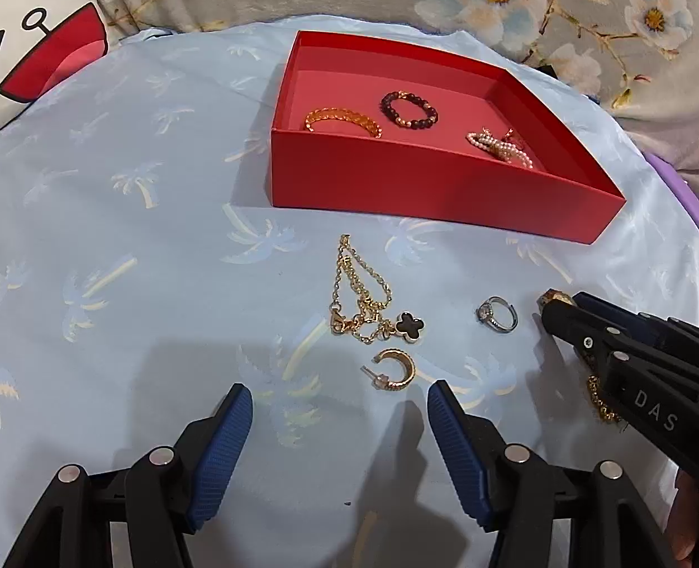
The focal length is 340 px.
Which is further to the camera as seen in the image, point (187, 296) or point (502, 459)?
point (187, 296)

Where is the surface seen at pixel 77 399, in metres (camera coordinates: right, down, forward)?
(-0.113, 0.047, 0.104)

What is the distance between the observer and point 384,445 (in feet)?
0.39

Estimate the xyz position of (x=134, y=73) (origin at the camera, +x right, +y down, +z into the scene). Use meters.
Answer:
(-0.241, -0.243, 0.279)

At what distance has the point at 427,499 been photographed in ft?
0.35

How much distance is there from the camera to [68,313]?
0.409 ft

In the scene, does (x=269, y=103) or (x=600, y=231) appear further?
(x=269, y=103)

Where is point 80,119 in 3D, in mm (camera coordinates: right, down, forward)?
(-261, -165, 232)

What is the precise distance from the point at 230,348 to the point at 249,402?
28 millimetres

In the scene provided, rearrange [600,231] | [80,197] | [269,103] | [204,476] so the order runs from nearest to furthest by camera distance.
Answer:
[204,476] < [80,197] < [600,231] < [269,103]

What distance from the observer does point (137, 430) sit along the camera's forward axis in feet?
0.34

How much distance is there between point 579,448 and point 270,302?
0.16 meters

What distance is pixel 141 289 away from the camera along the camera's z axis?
14.0cm

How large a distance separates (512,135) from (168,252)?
32.2cm

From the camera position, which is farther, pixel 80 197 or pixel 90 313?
pixel 80 197

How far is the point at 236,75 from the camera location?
0.29 m

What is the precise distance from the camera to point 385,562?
91mm

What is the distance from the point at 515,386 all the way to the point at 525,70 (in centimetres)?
53.9

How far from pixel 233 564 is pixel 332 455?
5.6 centimetres

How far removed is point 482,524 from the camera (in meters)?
0.06

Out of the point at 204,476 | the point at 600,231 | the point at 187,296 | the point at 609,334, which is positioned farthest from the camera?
the point at 600,231

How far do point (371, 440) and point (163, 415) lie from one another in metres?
0.08

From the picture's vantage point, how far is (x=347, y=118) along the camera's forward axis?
25.4cm
